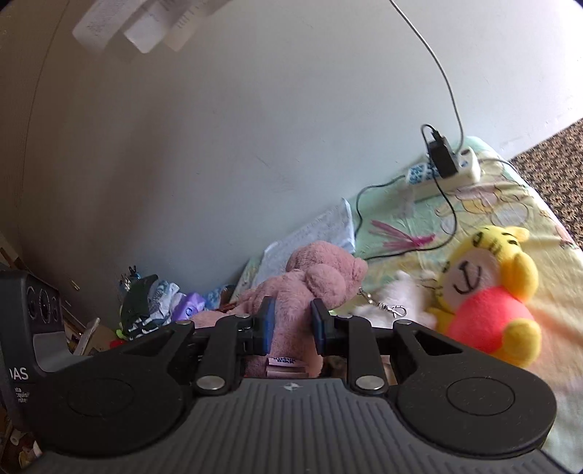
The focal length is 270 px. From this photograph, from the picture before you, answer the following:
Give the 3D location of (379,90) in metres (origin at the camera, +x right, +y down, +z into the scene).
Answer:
(0.198, -0.334, 0.535)

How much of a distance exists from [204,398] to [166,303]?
0.976 metres

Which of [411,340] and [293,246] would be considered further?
[293,246]

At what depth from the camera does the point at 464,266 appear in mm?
251

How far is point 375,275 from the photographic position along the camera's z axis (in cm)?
45.0

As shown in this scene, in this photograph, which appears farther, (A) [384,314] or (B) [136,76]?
(B) [136,76]

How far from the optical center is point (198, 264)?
982 mm

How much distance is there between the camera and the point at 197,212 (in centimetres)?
83.9

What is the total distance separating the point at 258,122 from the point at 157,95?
0.312 meters

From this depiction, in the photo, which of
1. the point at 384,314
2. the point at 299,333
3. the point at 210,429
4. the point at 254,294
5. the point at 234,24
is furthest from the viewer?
the point at 234,24

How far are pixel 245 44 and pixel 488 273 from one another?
2.127ft

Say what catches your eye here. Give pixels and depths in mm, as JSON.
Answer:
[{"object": "yellow toy", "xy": [488, 292], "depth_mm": 213}]

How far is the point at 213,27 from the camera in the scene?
1.608 ft

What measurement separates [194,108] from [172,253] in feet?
1.871

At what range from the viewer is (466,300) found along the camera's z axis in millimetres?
233

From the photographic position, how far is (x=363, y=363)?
6.4 cm

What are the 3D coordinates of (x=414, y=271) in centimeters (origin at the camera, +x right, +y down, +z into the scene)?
(19.0, 5.4, 39.6)

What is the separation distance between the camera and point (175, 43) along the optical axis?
0.379 meters
